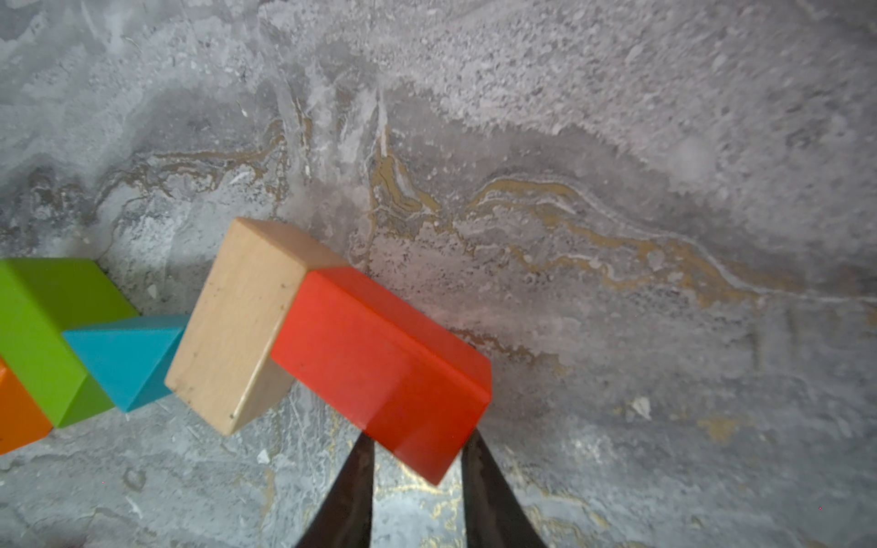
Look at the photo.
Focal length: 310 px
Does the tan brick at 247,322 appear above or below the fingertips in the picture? Above
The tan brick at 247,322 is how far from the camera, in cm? 9.3 centimetres
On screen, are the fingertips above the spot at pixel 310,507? Yes
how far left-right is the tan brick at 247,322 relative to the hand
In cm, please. Left 5.3 centimetres
